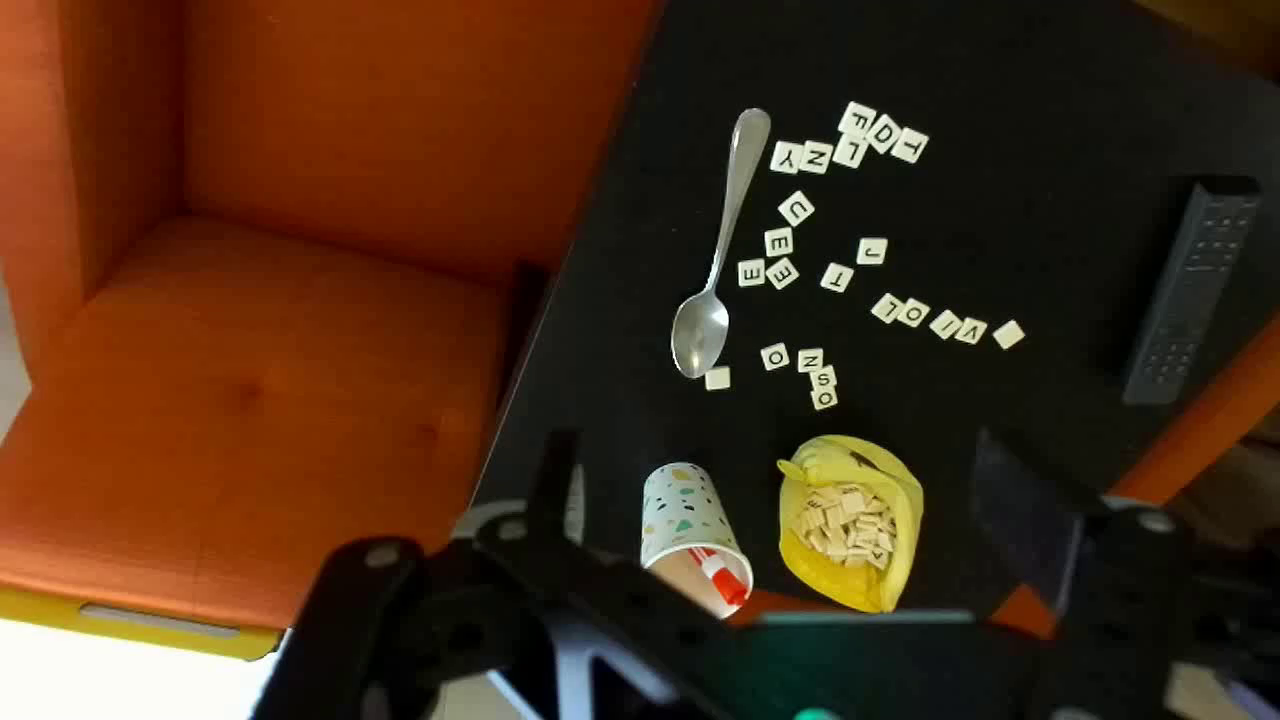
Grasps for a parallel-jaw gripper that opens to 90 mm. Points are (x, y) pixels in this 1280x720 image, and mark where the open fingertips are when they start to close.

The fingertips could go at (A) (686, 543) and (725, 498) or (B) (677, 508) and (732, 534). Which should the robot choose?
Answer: A

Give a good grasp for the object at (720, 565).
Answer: [[639, 539], [753, 541]]

